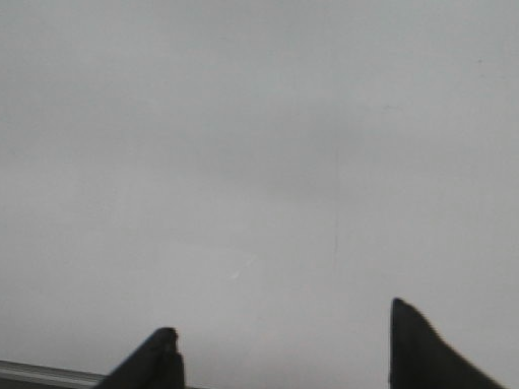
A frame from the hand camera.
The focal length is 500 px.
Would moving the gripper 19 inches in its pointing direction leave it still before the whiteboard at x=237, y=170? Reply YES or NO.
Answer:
NO
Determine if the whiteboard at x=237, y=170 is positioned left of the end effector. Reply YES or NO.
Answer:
YES
